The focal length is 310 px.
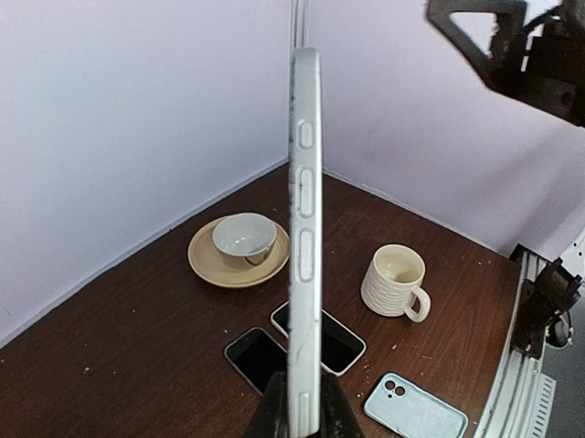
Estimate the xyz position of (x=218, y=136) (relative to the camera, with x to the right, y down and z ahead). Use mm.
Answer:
(-198, -220, 698)

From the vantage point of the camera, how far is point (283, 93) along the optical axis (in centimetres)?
81.4

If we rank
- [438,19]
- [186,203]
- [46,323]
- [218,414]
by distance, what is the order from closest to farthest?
1. [438,19]
2. [218,414]
3. [46,323]
4. [186,203]

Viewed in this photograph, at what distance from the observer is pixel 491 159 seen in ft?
1.972

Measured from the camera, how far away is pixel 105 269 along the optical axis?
556mm

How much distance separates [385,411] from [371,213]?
0.464 metres

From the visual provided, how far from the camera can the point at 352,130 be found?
0.811m

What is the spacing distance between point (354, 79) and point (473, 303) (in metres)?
0.601

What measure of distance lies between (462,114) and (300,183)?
0.685 metres

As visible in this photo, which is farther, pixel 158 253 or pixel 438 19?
pixel 158 253

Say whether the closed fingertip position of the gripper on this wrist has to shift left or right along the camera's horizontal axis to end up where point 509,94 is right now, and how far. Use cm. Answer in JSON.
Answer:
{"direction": "right", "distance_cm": 13.2}

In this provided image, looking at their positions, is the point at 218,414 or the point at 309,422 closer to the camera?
the point at 309,422

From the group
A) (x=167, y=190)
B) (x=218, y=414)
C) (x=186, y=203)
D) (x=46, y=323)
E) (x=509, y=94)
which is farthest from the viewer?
(x=186, y=203)

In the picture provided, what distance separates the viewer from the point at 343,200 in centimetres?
76.3

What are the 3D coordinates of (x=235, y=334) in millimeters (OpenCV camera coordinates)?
(-105, 171, 468)

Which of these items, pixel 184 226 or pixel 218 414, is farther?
pixel 184 226

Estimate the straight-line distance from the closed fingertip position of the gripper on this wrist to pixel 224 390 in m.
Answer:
0.367

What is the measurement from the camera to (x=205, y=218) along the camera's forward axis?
0.694 metres

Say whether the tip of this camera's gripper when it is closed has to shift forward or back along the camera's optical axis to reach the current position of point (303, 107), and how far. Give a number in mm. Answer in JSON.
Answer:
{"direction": "back", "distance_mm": 22}

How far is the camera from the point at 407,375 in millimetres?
416

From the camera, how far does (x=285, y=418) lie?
0.237 ft

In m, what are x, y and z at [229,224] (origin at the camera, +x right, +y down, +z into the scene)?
(-0.133, -0.006, 0.572)

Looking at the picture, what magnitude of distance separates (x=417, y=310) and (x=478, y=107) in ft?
1.492

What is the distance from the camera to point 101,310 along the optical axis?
47.6 cm

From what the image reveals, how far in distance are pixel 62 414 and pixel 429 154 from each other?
36.07 inches

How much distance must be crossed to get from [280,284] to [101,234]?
38.1cm

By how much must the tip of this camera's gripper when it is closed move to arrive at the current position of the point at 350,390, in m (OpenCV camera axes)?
(0.071, 0.182, 0.308)
